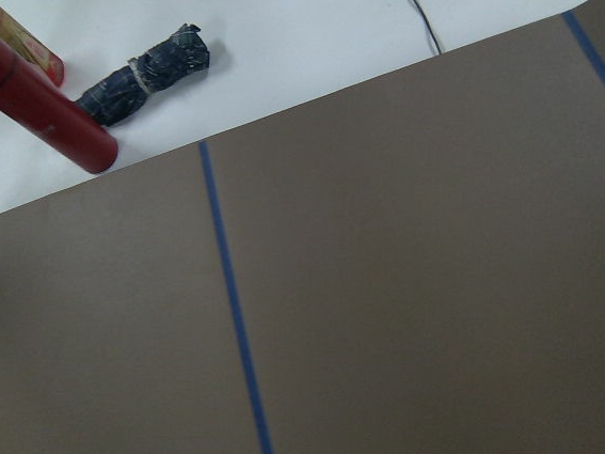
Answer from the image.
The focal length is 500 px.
Q1. please estimate depth for the point at (446, 75)
Report lengths in cm. Leave out the unit.
A1. 44.6

Q2. What distance is the point at (551, 347) from the camera at? Report lengths in cm. Leave out the unit.
A2. 35.9

Q3. Find the distance between the point at (330, 283) and the camera. Report lengths in cm. Leave out the unit.
A3. 41.7

Q4. Estimate the distance between the camera and the point at (483, 33). Report lengths in cm. Leave out the unit.
A4. 53.0

